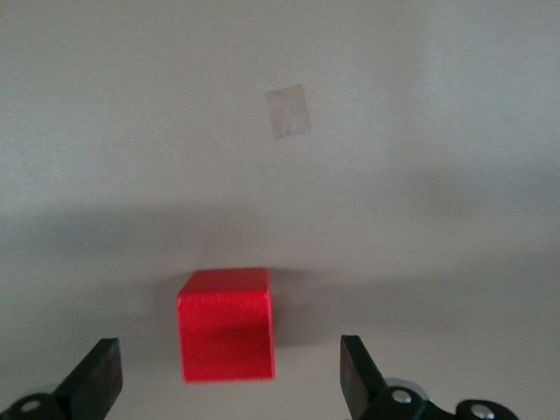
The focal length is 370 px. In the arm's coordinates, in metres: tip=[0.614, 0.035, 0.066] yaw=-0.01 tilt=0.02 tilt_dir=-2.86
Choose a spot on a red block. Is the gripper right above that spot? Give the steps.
Red block: pixel (224, 310)
Spot straight below the gripper: (237, 318)
Gap right in the image ≈ -0.006 m
Gap up in the image ≈ 0.005 m
Image right, in the arm's axes = (cos(yaw), sin(yaw)) = (cos(-0.01), sin(-0.01)) = (1.000, -0.010)
Image up, in the arm's axes = (-sin(yaw), cos(yaw)) = (0.010, 1.000)
Move = gap right * image right + gap up * image up = -0.006 * (1.000, -0.010) + 0.005 * (0.010, 1.000) = (-0.006, 0.005) m
Goal = tip + move = (0.614, 0.035) + (-0.006, 0.005) = (0.608, 0.040) m
Distance to move = sqrt((-0.006)^2 + 0.005^2) = 0.008 m
Lined up (within 0.02 m)? 0.008 < 0.02, so yes
